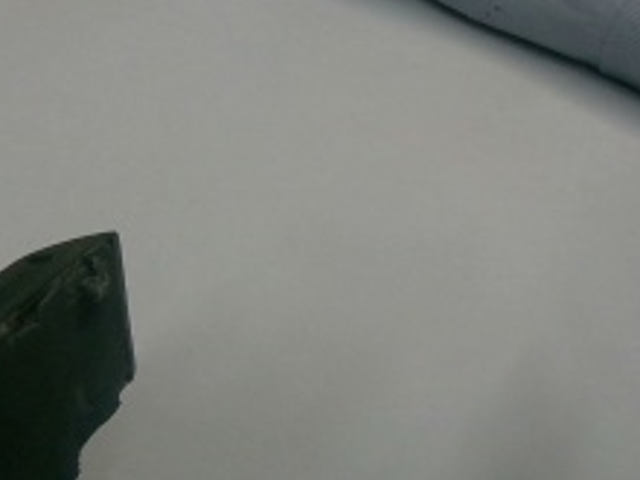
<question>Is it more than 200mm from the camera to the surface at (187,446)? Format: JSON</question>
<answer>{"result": false}</answer>
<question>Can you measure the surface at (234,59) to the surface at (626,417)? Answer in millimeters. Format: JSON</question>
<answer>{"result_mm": 197}</answer>
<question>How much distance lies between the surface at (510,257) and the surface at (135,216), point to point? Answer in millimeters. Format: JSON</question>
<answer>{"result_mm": 121}</answer>
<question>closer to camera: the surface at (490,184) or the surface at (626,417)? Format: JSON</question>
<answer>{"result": "surface at (626,417)"}</answer>
